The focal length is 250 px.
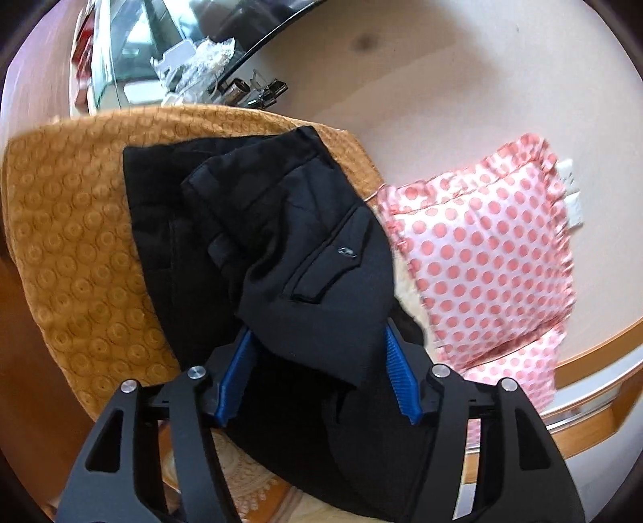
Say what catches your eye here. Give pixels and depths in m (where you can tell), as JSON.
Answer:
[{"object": "pink dotted pillow", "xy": [482, 258], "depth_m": 0.425}, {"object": "black pants", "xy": [257, 225], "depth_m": 0.133}, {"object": "glass-topped cabinet", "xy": [121, 52]}, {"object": "orange patterned blanket", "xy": [68, 241]}]

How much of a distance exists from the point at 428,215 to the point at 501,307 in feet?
0.913

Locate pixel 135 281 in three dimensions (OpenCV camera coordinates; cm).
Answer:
(-8.6, 0.8, 9.1)

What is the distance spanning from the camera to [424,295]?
1.590 ft

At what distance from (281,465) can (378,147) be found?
0.608 meters

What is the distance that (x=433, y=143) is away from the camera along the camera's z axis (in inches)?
18.98

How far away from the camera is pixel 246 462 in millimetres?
100

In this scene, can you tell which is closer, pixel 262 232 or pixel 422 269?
pixel 262 232

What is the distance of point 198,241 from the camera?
0.112 m

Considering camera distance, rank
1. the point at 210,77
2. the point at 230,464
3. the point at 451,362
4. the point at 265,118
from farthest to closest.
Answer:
1. the point at 451,362
2. the point at 210,77
3. the point at 265,118
4. the point at 230,464

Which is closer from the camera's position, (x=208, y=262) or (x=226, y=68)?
(x=208, y=262)

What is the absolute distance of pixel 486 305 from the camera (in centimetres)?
45.1

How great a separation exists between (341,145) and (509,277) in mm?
445

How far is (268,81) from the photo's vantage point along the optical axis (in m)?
0.546

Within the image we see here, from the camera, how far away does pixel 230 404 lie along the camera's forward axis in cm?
6.9

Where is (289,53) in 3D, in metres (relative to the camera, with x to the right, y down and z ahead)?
(-0.088, -0.580, 0.494)

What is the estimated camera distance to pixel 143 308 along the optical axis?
91 millimetres
